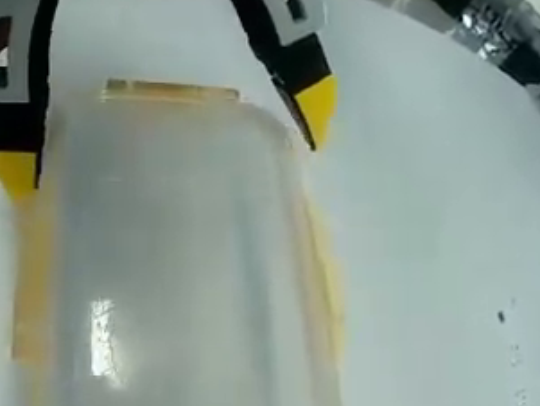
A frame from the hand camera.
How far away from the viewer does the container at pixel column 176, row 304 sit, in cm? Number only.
17.7
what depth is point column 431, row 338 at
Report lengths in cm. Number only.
24.9
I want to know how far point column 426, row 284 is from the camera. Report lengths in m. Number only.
0.271
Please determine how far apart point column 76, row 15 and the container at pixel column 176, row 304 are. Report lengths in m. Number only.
0.275
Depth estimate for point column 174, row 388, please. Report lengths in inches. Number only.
6.1
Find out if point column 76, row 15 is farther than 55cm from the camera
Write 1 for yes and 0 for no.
0
